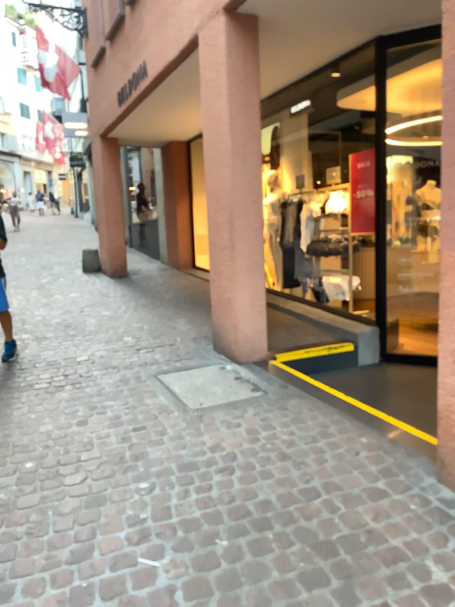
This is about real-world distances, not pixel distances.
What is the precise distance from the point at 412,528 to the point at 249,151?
2780 mm

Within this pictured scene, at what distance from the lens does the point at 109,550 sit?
72.5 inches

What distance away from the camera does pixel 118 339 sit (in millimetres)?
4617

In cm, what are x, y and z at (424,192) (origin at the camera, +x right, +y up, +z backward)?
(168, 89, -423)

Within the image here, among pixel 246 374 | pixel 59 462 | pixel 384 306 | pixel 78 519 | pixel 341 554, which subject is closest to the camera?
pixel 341 554

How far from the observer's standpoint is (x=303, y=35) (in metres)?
4.07

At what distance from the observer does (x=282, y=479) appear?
226 cm

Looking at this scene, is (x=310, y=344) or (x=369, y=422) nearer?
(x=369, y=422)

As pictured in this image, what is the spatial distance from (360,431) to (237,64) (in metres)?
2.74

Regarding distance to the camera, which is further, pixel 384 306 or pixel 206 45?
pixel 384 306

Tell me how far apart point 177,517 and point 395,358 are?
3109 millimetres

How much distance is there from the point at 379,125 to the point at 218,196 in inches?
65.4

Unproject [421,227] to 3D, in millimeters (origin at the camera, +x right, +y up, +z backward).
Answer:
(1683, 596, -4281)

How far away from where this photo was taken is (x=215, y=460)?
8.07 feet

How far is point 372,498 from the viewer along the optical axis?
6.84 ft

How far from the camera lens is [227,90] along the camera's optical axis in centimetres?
372

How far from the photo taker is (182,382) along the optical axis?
11.7ft

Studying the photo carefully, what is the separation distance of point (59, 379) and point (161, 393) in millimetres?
838

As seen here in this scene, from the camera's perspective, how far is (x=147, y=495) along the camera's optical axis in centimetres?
217

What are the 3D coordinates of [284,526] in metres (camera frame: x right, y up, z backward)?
(0.23, -0.89, -1.94)

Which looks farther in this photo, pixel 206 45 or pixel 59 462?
pixel 206 45

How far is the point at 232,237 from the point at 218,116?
0.95 m

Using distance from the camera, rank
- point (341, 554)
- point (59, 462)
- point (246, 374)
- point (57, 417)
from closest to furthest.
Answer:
point (341, 554) < point (59, 462) < point (57, 417) < point (246, 374)
